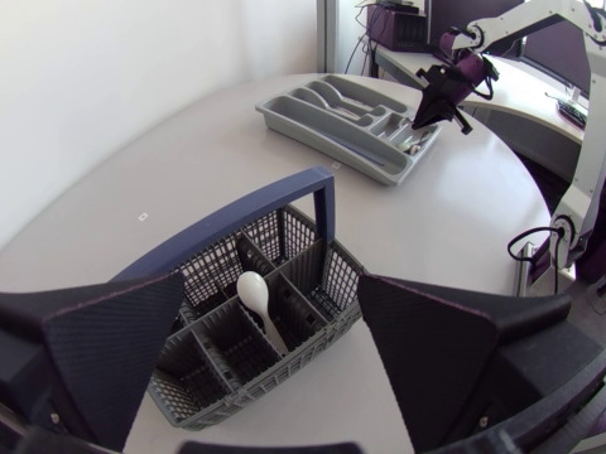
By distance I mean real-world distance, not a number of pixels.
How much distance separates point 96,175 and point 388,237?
64.0cm

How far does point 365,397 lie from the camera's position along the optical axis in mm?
289

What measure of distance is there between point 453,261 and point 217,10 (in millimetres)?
881

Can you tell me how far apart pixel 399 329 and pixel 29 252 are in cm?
66.5

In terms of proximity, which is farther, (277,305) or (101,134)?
(101,134)

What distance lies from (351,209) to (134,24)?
656 mm

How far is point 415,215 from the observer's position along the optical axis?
1.535 ft

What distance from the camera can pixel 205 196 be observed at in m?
0.49

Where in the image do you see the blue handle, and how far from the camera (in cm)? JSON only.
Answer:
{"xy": [239, 215], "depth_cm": 17.8}

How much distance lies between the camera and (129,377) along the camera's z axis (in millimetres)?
62

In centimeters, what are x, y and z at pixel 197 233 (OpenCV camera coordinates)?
(-6.4, 0.5, 16.7)

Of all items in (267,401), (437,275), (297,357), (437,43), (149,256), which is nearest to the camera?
(149,256)

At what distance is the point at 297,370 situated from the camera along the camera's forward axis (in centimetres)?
29.2

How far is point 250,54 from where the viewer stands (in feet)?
2.81

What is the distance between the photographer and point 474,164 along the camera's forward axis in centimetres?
56.3

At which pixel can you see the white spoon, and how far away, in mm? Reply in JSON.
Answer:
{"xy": [254, 293], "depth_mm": 245}

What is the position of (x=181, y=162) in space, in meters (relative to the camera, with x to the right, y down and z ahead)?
(-0.259, -0.138, 0.562)

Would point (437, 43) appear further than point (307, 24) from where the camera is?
No

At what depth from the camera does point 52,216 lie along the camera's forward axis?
45.4 centimetres
